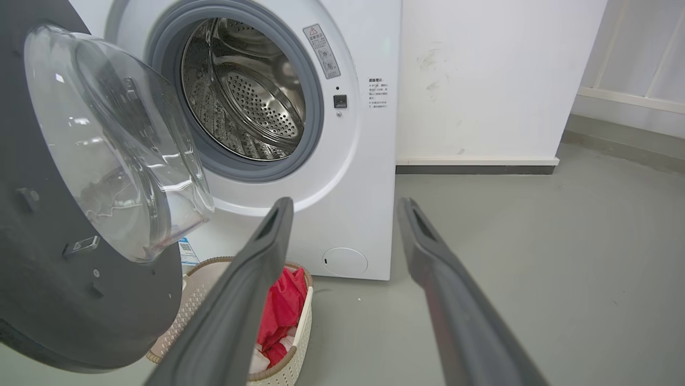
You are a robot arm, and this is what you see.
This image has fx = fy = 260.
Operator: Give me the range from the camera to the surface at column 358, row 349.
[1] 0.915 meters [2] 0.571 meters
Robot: [2] 0.571 meters
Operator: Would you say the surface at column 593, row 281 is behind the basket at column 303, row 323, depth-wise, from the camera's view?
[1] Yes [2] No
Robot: [1] Yes
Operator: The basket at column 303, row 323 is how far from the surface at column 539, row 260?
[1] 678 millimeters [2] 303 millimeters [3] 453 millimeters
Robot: [1] 678 millimeters
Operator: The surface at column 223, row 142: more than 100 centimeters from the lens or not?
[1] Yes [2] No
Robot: [2] No
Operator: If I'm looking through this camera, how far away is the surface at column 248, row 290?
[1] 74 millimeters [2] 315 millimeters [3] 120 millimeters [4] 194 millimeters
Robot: [1] 74 millimeters
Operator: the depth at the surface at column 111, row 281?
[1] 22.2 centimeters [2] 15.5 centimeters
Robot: [1] 22.2 centimeters
